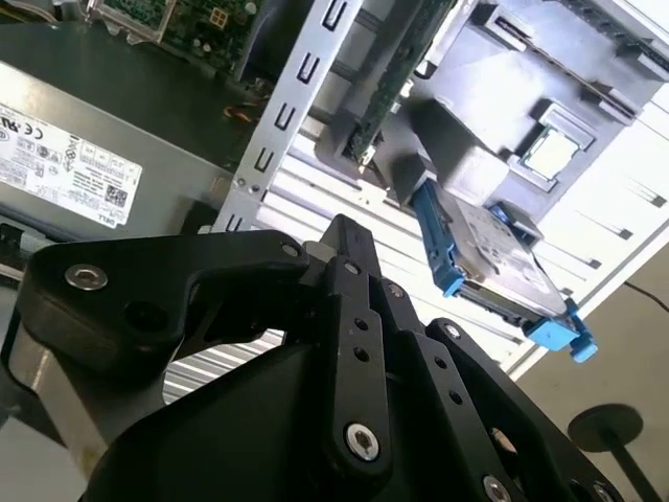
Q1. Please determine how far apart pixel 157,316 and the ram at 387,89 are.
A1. 243 millimetres

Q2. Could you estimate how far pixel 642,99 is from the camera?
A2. 326 millimetres

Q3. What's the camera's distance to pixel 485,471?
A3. 66 millimetres

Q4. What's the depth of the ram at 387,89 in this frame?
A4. 274 millimetres

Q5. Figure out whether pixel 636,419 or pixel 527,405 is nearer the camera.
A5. Pixel 527,405

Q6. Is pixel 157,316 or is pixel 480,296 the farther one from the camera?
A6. Pixel 480,296

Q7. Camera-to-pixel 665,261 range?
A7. 1352 millimetres

